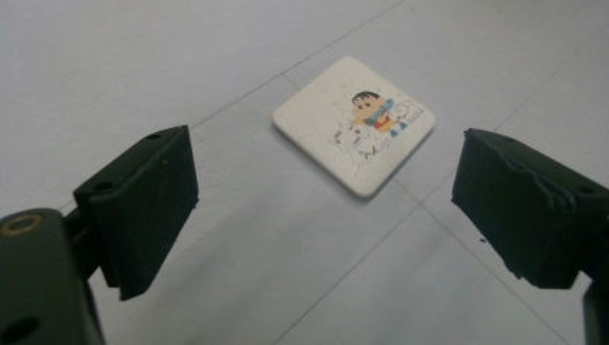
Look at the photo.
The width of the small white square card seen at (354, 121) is 56 mm.
